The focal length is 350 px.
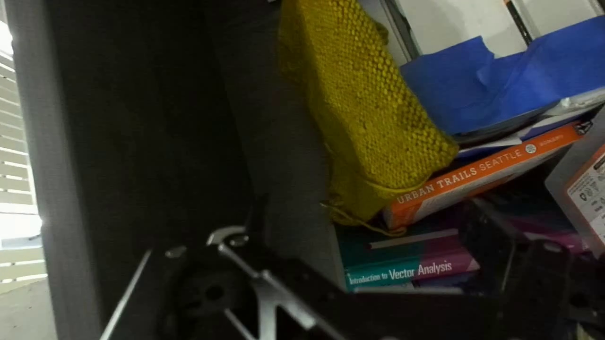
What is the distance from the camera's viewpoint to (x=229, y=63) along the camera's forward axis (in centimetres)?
55.7

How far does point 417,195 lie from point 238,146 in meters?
0.30

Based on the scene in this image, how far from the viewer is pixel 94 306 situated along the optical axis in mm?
159

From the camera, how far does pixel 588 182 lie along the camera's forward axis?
0.897 feet

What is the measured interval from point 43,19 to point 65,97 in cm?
4.7

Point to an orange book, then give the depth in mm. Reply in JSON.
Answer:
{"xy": [487, 170], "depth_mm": 277}

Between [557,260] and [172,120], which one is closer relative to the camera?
[557,260]

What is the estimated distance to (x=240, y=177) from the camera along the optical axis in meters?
0.47

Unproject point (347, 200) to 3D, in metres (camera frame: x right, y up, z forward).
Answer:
(0.045, -0.031, 0.347)

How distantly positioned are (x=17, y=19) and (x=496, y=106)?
0.30 meters

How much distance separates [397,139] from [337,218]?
0.18 m

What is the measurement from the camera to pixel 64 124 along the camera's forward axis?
181 mm

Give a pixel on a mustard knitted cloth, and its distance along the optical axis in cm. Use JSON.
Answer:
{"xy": [364, 104], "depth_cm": 23.4}

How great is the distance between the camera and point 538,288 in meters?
0.09

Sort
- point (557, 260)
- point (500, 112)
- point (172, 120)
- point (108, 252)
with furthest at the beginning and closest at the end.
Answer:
point (172, 120)
point (500, 112)
point (108, 252)
point (557, 260)

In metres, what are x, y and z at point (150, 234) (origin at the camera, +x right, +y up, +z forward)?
(-0.096, -0.041, 0.219)

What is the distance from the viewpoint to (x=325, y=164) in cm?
51.1

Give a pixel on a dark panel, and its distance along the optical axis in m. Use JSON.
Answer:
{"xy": [156, 118], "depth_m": 0.282}

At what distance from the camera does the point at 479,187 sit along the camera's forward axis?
12.78 inches

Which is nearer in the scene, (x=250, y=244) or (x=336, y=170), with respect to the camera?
(x=250, y=244)
